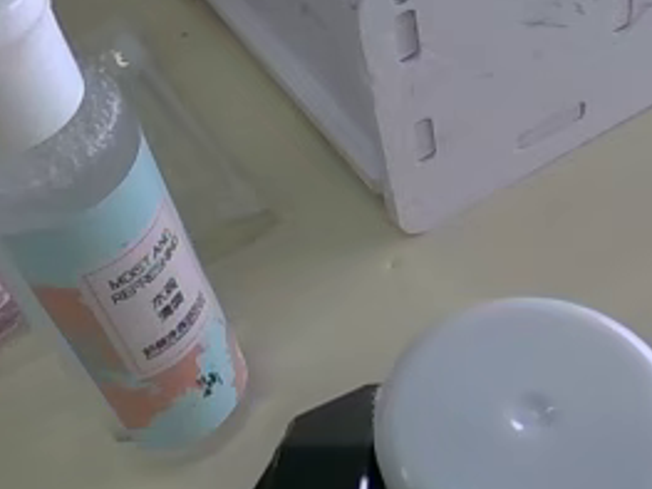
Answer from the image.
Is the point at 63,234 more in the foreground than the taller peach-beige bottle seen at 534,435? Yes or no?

No.

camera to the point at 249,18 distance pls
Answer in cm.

Maybe 26.8 centimetres.

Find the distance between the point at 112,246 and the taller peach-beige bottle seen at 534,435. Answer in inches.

I get 3.4 inches.

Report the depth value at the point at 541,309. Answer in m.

Maybe 0.085 metres.

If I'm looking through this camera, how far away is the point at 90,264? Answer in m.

Estimated at 0.146 metres.

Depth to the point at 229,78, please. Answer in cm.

Maybe 27.1 centimetres.

